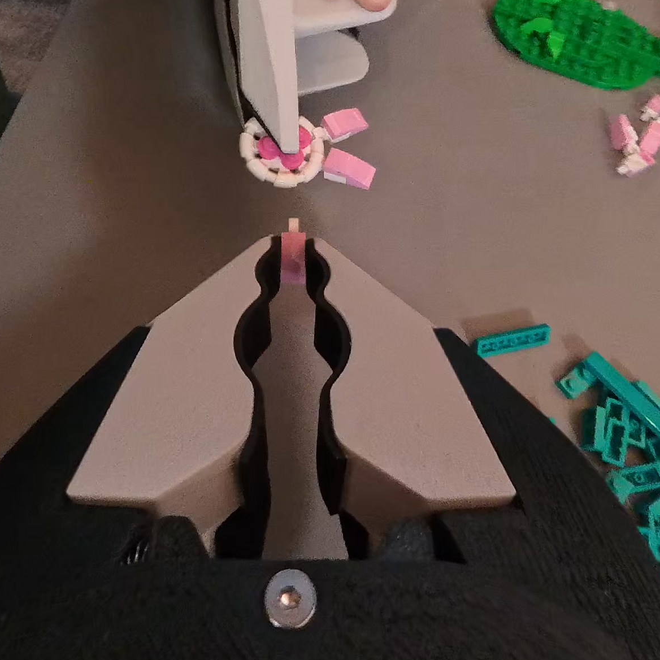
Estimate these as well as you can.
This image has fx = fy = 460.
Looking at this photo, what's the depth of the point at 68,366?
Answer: about 169 mm
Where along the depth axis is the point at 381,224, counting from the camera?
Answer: about 206 mm
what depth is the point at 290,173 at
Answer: about 144 mm
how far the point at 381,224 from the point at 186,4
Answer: about 167 mm
